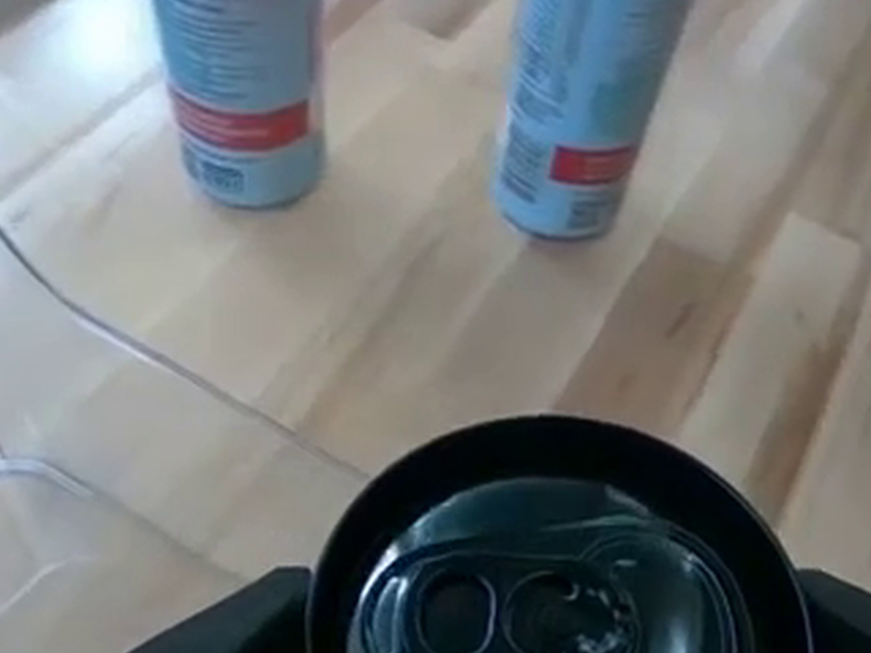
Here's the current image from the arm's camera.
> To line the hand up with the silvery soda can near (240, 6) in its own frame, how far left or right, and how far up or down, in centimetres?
8.9 centimetres left, then 9.6 centimetres up.
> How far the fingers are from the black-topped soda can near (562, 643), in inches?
~0.7 inches.
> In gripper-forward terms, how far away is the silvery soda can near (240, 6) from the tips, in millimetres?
~221 millimetres.
